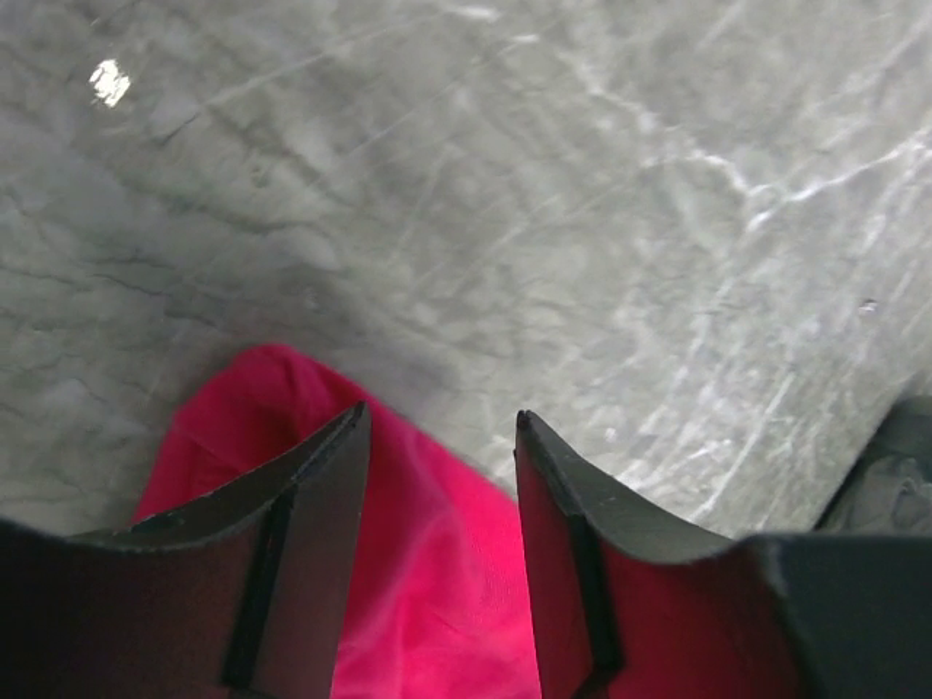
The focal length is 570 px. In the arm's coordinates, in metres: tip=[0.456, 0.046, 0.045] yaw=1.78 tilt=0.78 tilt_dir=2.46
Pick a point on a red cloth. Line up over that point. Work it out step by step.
Red cloth: pixel (439, 612)
Where the gripper would land: (384, 379)
Offset right in the image ≈ 0.008 m
Offset up in the image ≈ -0.091 m
Image right, in the arm's axes = (cos(yaw), sin(yaw)) = (cos(1.78), sin(1.78)) = (-0.208, 0.978)
Image up, in the arm's axes = (-sin(yaw), cos(yaw)) = (-0.978, -0.208)
Move = offset right * image right + offset up * image up = 0.008 * (-0.208, 0.978) + (-0.091) * (-0.978, -0.208) = (0.087, 0.027) m
Goal = tip + move = (0.456, 0.046) + (0.087, 0.027) = (0.543, 0.073) m
Length of the move = sqrt(0.087^2 + 0.027^2) = 0.091 m
Lined up before the move (within 0.02 m)? 0.091 >= 0.02, so no
